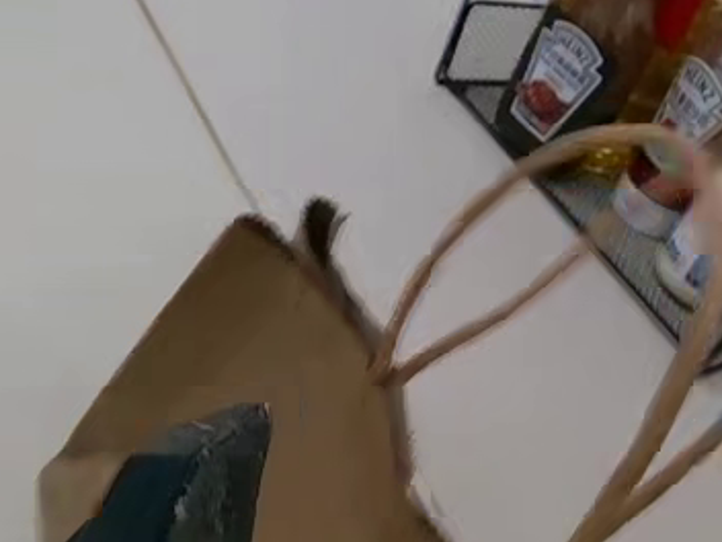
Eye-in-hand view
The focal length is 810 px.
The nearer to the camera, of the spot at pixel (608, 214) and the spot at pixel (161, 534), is the spot at pixel (161, 534).
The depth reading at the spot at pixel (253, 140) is 476 mm.
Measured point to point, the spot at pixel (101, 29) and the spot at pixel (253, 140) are 124 mm apart.
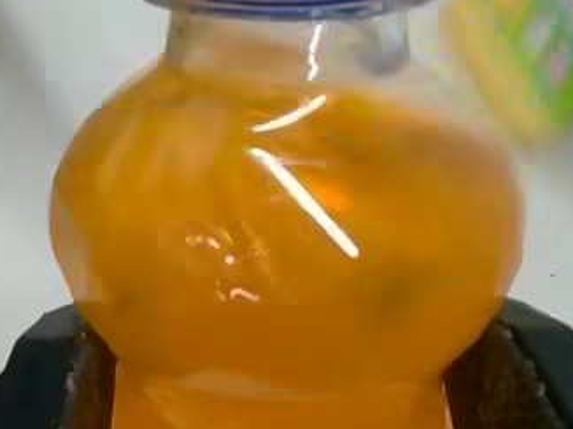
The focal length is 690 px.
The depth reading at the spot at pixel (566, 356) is 76 mm.
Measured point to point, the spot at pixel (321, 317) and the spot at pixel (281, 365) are 7 mm apart.
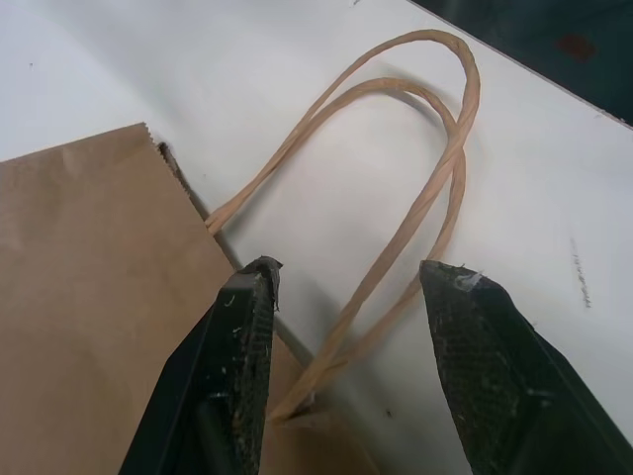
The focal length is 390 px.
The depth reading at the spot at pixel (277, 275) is 97 mm.
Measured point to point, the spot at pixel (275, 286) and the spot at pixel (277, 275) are 3 mm apart.
